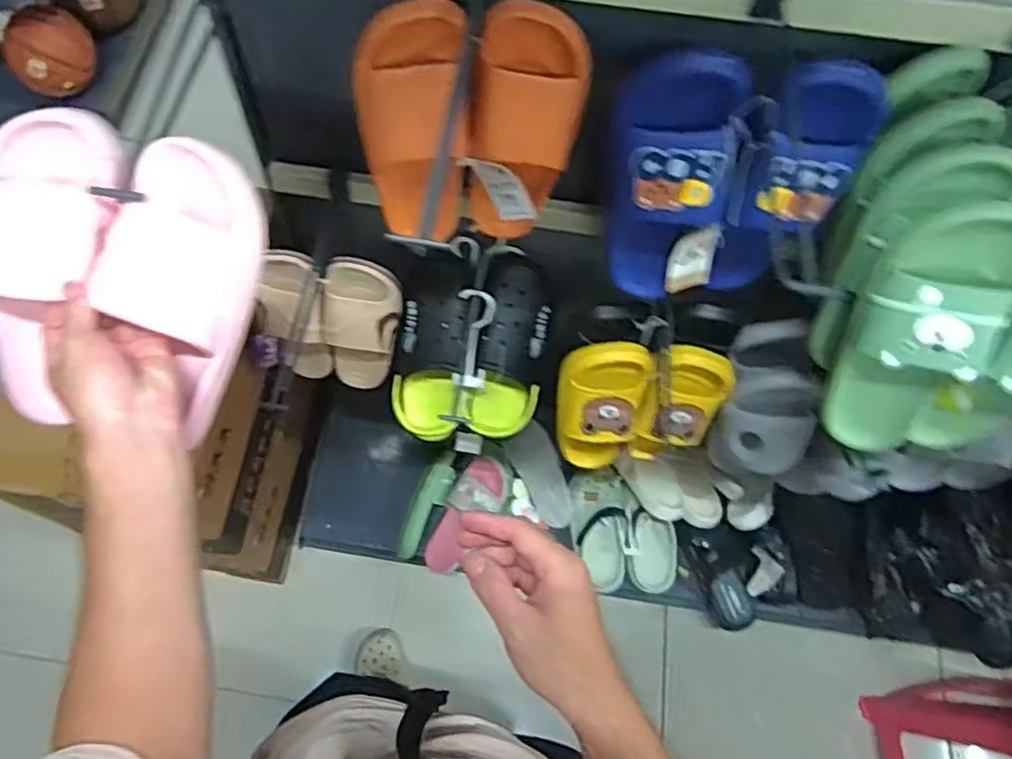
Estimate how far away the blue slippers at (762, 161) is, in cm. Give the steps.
Endpoints: (610, 125), (882, 125)
True size ≈ 26.8 cm
Size in the image = 882 − 610 = 272 px
Focal length ≈ 680 px
Depth = focal length × true size ÷ size in the image = 680 × 26.8 ÷ 272 = 67.0 cm
